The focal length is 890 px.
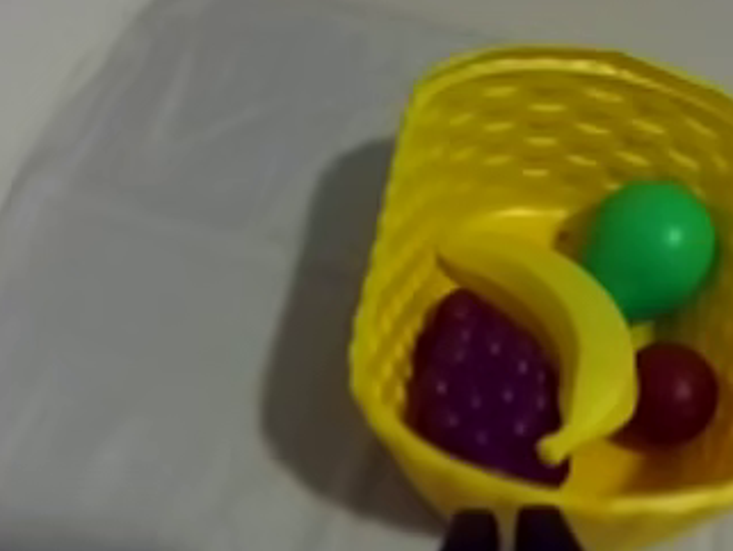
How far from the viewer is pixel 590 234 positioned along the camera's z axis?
0.465m

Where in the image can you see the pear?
[649,248]

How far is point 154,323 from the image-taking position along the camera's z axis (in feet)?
1.584

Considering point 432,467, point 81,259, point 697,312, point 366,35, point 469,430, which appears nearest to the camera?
point 432,467

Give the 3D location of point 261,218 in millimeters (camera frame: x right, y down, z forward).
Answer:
(-63, -34, 525)

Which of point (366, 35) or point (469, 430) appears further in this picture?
point (366, 35)

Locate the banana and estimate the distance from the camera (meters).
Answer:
(567, 344), 0.414 meters

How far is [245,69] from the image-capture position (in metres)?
0.605

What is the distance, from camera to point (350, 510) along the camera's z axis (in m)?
0.416

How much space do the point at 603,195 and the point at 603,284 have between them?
0.079 metres

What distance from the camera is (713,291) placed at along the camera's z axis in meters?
0.443

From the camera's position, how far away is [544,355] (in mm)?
421

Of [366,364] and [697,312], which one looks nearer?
[366,364]

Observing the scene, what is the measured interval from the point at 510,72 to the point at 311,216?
147 millimetres

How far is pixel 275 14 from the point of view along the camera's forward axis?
25.33 inches

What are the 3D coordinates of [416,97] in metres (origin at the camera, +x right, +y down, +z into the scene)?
(0.024, -0.089, 0.437)

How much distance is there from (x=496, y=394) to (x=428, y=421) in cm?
3.4

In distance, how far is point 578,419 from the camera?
1.257ft

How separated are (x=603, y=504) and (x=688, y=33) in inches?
15.94
